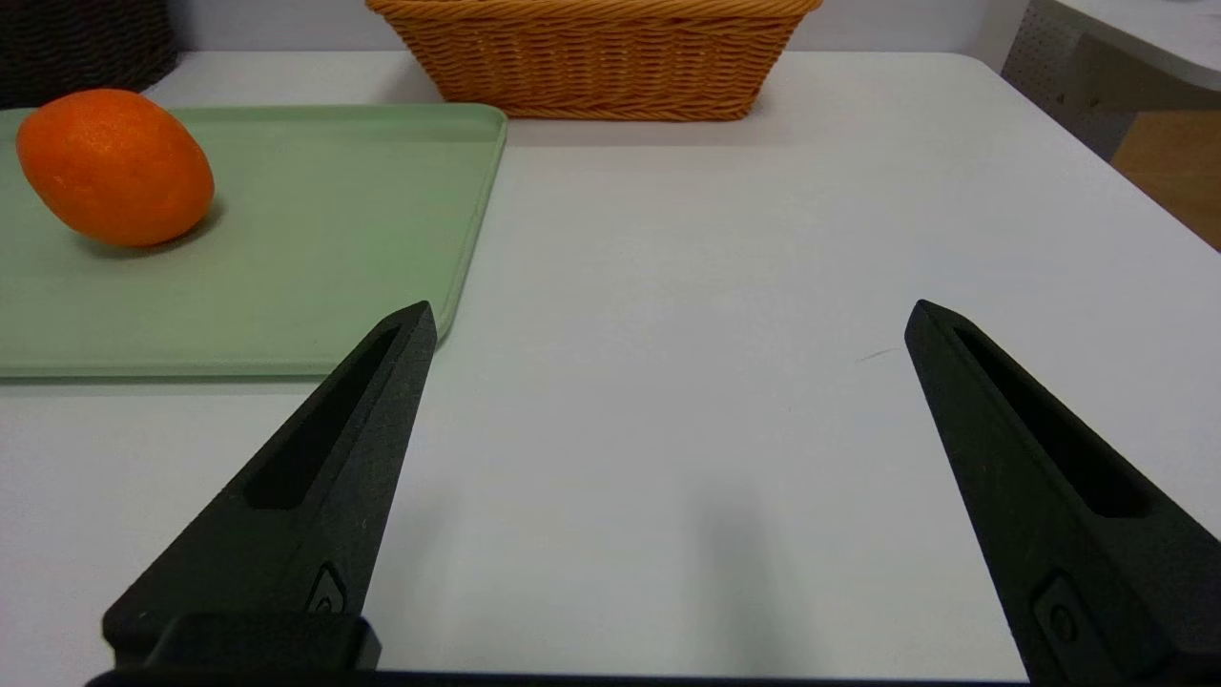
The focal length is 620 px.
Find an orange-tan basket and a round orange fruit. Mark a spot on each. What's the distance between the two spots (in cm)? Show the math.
Orange-tan basket: pixel (591, 57), depth ≈ 40.8 cm
Round orange fruit: pixel (115, 167), depth ≈ 28.9 cm
Difference across the image ≈ 24.5 cm
Depth difference = 40.8 − 28.9 = 11.9 cm
Distance = √(difference across the image² + depth difference²) = √(24.5² + 11.9²) = 27.2 cm
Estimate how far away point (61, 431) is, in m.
0.239
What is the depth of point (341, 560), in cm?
7.9
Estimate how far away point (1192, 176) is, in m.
2.070
